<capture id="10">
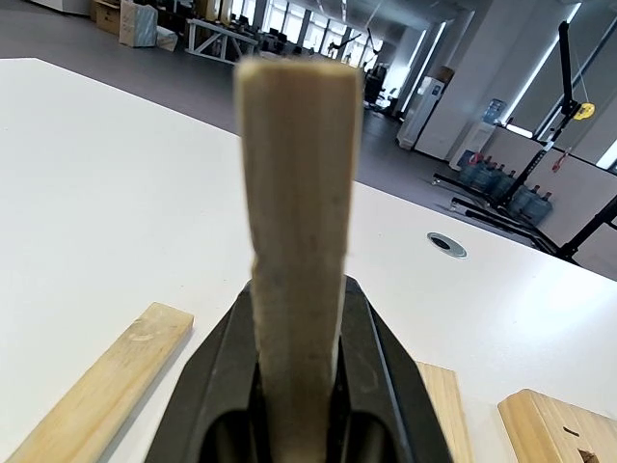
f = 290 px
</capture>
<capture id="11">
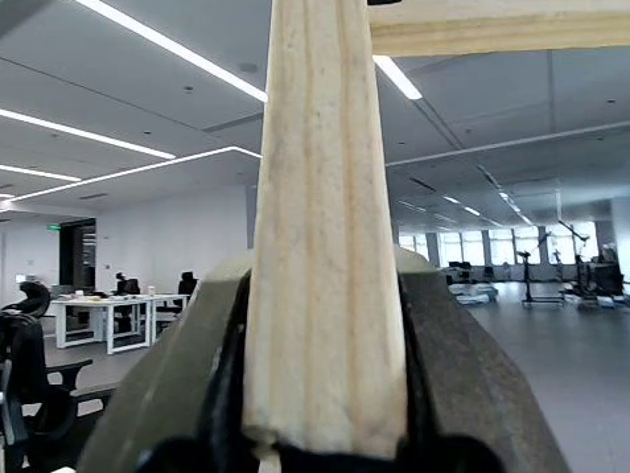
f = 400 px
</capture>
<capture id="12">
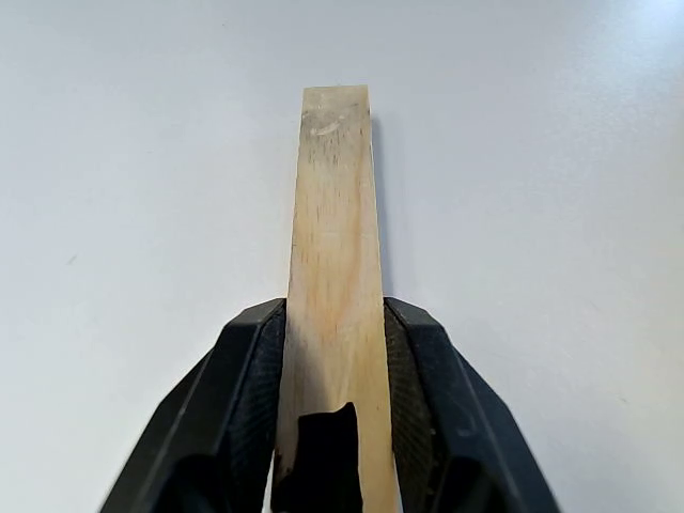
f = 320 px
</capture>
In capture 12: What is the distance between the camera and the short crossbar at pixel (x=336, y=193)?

11.2 centimetres

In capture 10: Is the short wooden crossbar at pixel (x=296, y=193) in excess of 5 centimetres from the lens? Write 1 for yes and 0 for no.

0

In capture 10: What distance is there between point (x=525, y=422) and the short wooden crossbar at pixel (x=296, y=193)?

22.7 centimetres

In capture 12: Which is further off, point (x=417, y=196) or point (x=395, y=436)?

Point (x=417, y=196)

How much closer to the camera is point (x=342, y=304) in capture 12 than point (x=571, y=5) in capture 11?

4.5 centimetres

